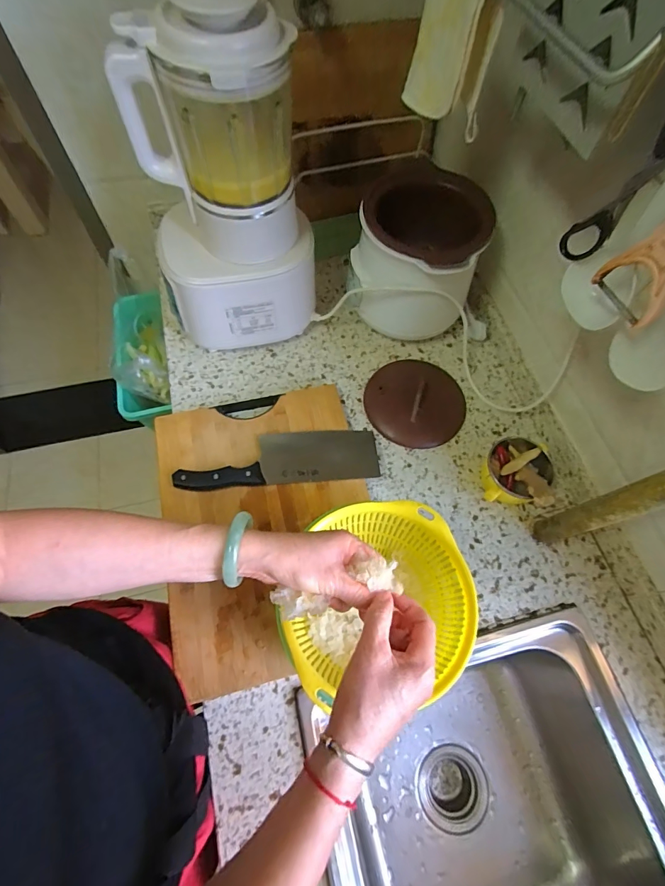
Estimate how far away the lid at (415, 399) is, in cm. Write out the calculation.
Endpoints: (362, 404), (466, 404)
Actual size ≈ 17.2 cm
Size in pixels = 466 − 362 = 104 px
Focal length ≈ 400 px
Depth = focal length × actual size / size in pixels = 400 × 17.2 / 104 = 66.2 cm
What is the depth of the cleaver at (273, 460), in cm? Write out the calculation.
Endpoints: (171, 475), (378, 459)
Actual size ≈ 30.8 cm
Size in pixels = √((378 − 171)² + (475 − 459)²) = 208 px
Depth = focal length × actual size / size in pixels = 400 × 30.8 / 208 = 59.2 cm
